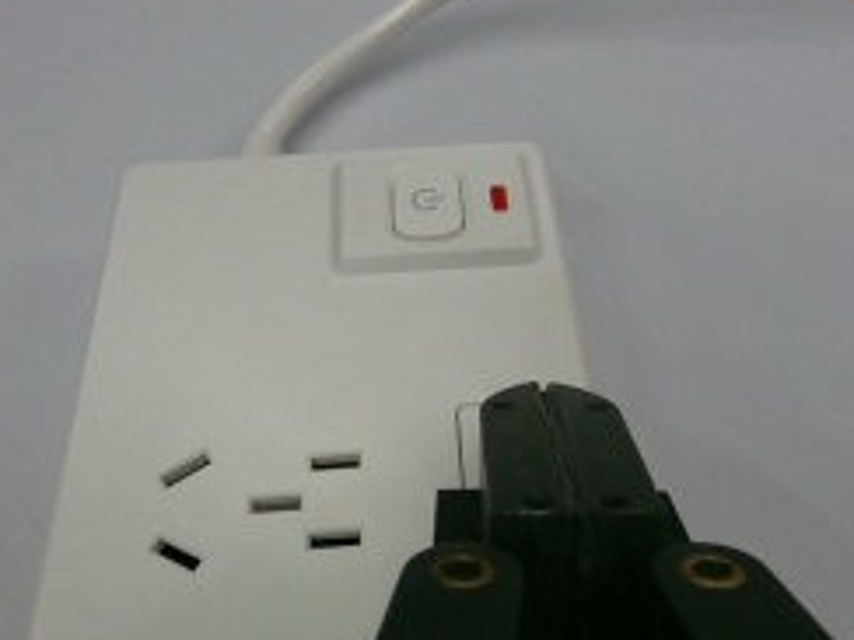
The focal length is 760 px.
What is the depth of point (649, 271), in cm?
16.9
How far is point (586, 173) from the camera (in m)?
0.18
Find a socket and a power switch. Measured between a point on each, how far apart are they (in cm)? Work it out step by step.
Socket: at (306, 333), depth ~ 13.0 cm
Power switch: at (425, 187), depth ~ 14.5 cm
Gap in the image plane ~ 3.5 cm
Depth gap = 14.5 - 13.0 = 1.5 cm
Total distance = sqrt(gap in the image plane**2 + depth gap**2) = sqrt(3.5**2 + 1.5**2) = 3.8 cm
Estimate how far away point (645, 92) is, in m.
0.20
